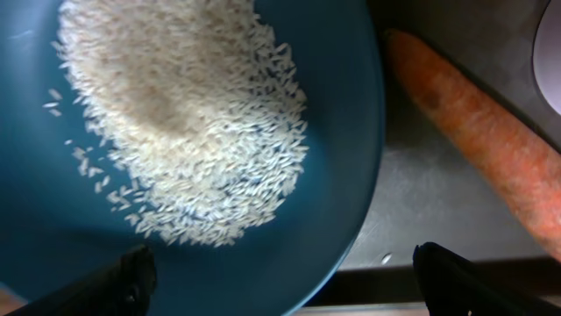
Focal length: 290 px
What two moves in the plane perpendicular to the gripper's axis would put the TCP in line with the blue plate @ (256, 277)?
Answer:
12 mm to the left, 43 mm down
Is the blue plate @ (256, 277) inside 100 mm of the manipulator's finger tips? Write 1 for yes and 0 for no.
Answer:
1
